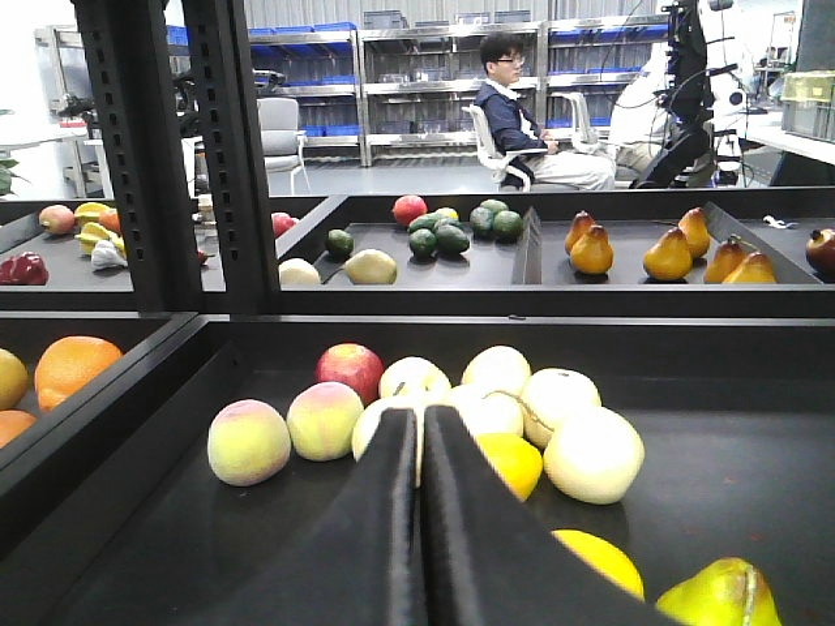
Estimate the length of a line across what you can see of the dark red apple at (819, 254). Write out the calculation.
Actual size ≈ 7.0 cm
Opposite edges: (819, 230), (819, 271)
Size in the image = 271 - 230 = 41 px
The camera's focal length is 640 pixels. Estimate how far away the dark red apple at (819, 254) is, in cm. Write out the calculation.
Depth = focal length · actual size / size in the image = 640 · 7.0 / 41 = 109.3 cm
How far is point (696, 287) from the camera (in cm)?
85.8
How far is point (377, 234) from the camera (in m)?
1.48
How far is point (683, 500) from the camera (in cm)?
56.3
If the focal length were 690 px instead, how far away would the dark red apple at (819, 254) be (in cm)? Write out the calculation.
Depth = focal length · actual size / size in the image = 690 · 7.0 / 41 = 117.8 cm
